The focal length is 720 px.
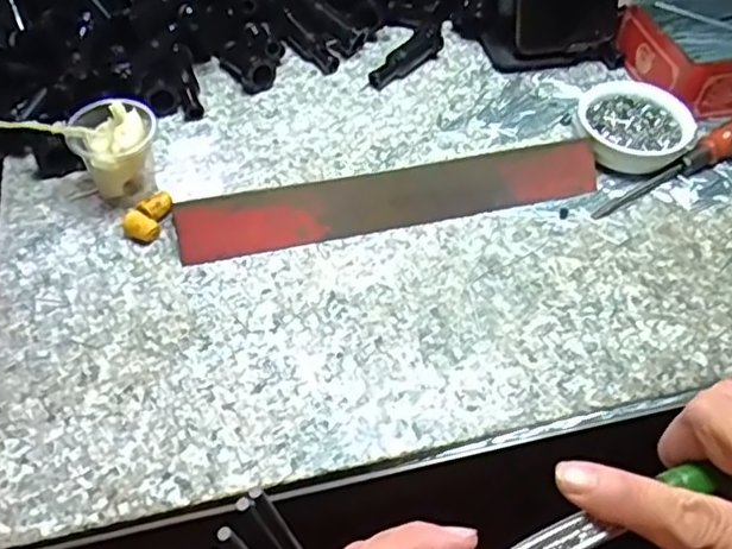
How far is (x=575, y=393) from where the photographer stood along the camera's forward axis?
366 mm

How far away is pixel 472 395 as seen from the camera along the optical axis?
1.189 ft

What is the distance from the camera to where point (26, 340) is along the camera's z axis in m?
0.376

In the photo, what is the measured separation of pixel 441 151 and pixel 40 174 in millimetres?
260

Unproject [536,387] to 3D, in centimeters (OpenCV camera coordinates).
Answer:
(8.7, 5.8, 36.7)

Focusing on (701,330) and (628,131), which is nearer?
(701,330)

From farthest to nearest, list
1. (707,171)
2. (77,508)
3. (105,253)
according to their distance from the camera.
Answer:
(707,171), (105,253), (77,508)

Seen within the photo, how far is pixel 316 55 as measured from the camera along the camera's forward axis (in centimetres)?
53.7

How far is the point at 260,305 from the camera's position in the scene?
39.5cm

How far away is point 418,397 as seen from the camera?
362mm

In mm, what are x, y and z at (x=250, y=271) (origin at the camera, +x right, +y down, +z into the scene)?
(-67, -2, 411)

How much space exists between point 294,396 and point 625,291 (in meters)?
0.199

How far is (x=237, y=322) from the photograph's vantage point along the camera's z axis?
1.268 ft

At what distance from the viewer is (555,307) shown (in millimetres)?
402

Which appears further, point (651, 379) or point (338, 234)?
point (338, 234)

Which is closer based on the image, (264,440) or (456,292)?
(264,440)

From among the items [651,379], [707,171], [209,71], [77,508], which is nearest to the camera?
[77,508]

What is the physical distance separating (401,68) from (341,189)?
0.501 ft

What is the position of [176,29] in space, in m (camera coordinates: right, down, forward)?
(-0.134, -0.174, 0.507)

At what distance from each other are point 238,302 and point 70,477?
122 mm

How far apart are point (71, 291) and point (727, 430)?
1.077 feet

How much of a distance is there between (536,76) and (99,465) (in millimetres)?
404

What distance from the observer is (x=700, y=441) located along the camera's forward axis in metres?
0.239
